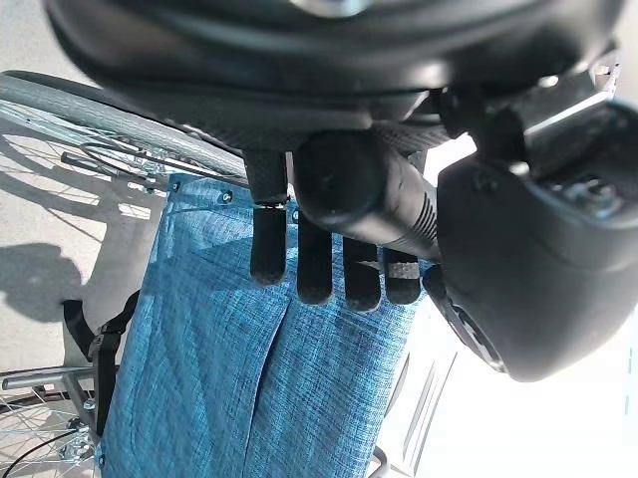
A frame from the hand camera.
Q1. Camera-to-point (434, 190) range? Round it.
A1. about 8 cm

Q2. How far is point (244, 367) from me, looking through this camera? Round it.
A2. about 27 cm

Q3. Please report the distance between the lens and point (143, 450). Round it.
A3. about 36 cm

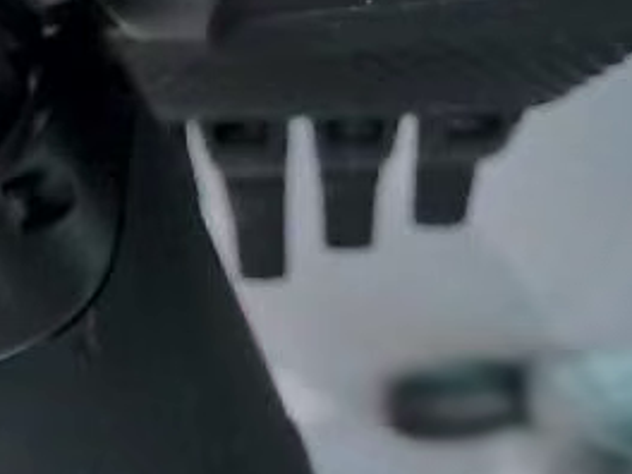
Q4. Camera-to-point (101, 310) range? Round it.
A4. about 6 cm

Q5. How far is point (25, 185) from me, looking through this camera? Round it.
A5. about 6 cm

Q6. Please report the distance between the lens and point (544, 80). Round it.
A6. about 7 cm

